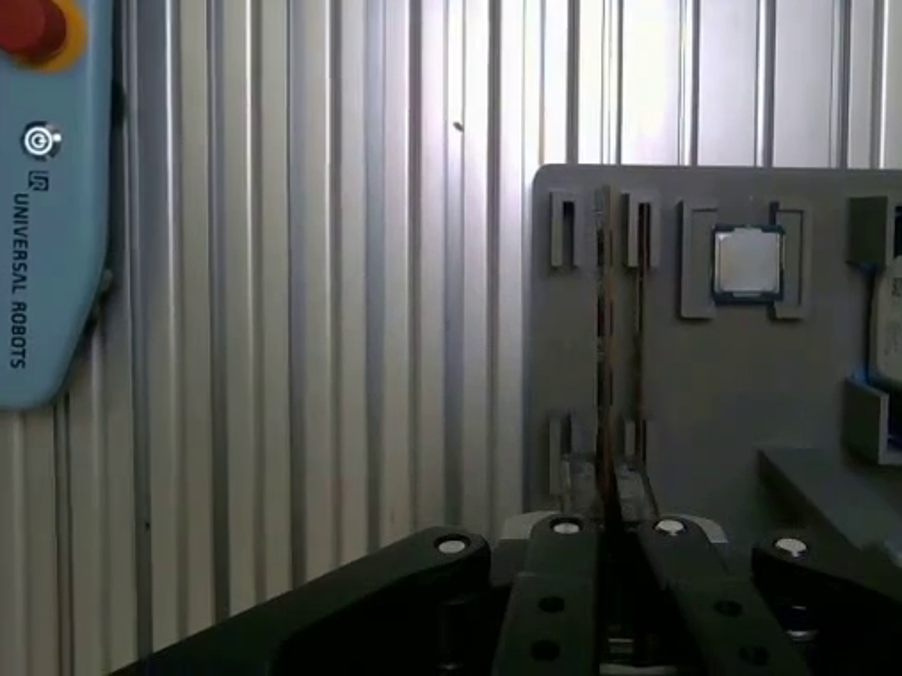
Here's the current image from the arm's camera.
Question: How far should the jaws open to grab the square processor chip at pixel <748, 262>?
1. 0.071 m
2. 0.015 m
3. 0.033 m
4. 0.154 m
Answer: 3

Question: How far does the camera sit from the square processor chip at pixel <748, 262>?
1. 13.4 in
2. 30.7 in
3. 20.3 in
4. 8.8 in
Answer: 1

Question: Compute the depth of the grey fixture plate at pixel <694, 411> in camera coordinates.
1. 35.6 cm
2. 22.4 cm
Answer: 1

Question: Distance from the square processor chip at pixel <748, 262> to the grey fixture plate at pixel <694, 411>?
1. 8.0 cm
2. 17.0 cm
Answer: 1

